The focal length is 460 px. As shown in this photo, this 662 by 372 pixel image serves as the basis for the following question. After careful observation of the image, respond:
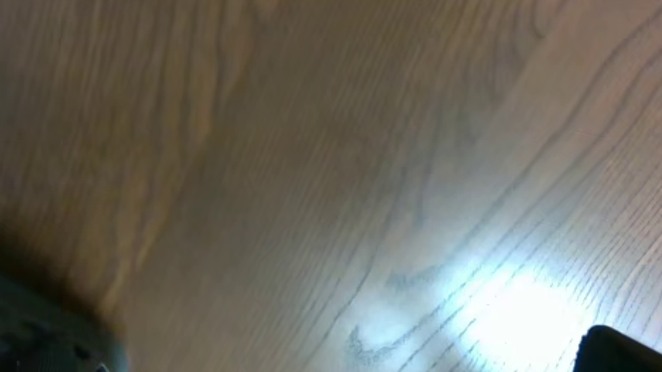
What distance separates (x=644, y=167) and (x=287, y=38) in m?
0.288

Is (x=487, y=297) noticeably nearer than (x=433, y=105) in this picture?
No

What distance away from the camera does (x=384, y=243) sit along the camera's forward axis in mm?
367

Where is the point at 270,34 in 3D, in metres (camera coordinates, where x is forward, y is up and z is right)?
(0.338, 0.110, -0.044)

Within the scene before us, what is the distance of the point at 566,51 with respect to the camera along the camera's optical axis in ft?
1.099

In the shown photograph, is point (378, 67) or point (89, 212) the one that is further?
point (89, 212)

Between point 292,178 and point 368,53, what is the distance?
0.361ft

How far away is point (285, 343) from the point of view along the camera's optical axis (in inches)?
15.21

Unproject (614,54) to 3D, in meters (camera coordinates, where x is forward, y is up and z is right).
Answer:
(0.335, 0.095, 0.206)

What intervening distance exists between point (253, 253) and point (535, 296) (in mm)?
233

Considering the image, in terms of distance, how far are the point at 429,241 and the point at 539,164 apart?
0.335ft

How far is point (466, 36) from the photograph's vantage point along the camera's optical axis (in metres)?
0.335

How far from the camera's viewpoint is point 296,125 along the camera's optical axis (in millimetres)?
350

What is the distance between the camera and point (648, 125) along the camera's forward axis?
0.344 meters

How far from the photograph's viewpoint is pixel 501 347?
0.383 meters

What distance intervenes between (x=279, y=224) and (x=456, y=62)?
0.595 feet

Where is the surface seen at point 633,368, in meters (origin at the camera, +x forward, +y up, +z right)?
(0.069, -0.028, 0.046)

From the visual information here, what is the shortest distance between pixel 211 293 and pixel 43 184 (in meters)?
0.160

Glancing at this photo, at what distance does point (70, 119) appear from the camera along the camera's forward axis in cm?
35.4

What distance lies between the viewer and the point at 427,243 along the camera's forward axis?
14.40 inches
